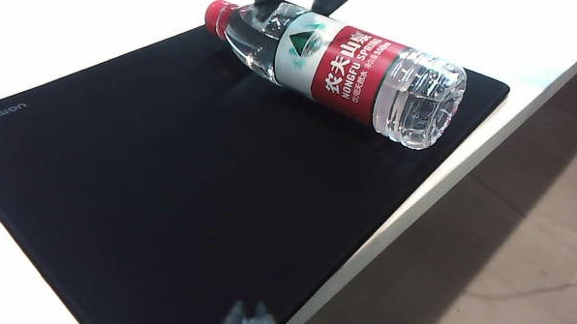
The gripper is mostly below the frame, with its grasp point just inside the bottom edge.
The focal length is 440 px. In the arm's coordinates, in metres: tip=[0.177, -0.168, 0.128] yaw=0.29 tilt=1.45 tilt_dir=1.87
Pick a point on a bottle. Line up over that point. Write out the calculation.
Bottle: pixel (404, 92)
Where the gripper would land: below the image
Offset right in the image ≈ 0.079 m
Offset up in the image ≈ 0.198 m
Image right, in the arm's axes = (cos(yaw), sin(yaw)) = (cos(0.29), sin(0.29)) = (0.958, 0.286)
Image up, in the arm's axes = (-sin(yaw), cos(yaw)) = (-0.286, 0.958)
Move = offset right × image right + offset up × image up = 0.079 × (0.958, 0.286) + 0.198 × (-0.286, 0.958) = (0.019, 0.212) m
Target = tip + move = (0.177, -0.168) + (0.019, 0.212) = (0.196, 0.044) m
Distance to move = √(0.019² + 0.212²) = 0.213 m
Lined up already (within 0.02 m)? 0.213 ≥ 0.02, so no
